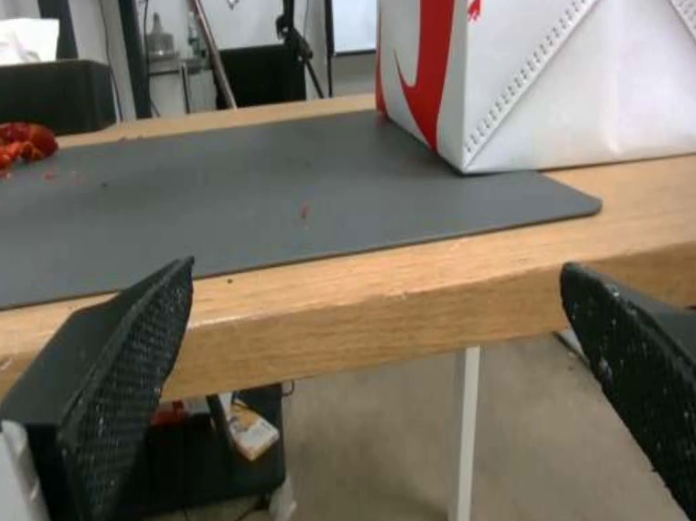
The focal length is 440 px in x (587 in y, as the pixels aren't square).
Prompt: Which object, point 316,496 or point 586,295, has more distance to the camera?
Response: point 316,496

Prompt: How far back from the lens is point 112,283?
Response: about 17.3 cm

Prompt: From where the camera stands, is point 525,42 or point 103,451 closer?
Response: point 103,451

